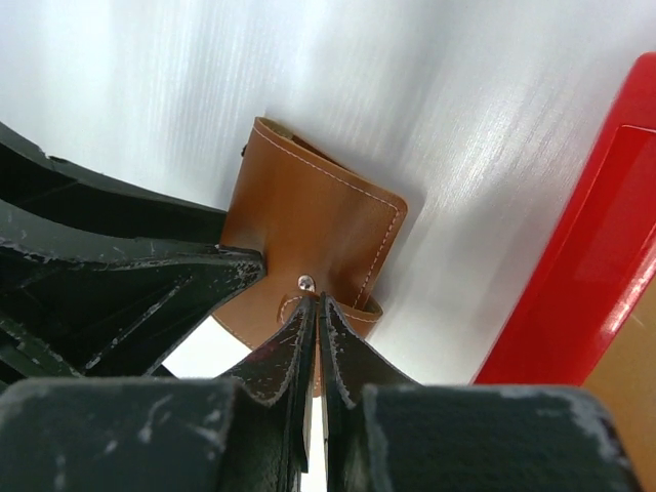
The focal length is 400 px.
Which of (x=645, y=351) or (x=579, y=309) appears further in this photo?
(x=645, y=351)

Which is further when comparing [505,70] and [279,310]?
[279,310]

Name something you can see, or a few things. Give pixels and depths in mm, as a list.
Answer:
- snap strap [361, 311]: 161 mm

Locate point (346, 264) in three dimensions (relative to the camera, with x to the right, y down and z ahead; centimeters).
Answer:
(0.7, 0.6, 15.8)

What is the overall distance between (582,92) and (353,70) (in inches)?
3.09

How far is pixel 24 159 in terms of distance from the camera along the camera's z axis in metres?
0.135

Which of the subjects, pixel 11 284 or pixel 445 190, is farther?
pixel 445 190

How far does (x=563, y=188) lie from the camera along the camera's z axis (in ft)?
0.414

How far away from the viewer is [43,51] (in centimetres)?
26.4

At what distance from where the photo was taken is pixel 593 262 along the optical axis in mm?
93

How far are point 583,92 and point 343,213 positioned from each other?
0.279ft

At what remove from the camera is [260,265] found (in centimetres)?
17.7

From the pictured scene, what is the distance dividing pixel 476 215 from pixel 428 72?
0.174ft

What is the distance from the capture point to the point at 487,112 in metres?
0.133

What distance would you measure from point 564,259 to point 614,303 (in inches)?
0.60

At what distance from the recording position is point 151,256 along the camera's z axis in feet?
0.447

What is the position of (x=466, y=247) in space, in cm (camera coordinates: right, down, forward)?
(5.1, -0.1, 14.7)

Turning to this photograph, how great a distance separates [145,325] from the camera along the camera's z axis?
0.150m
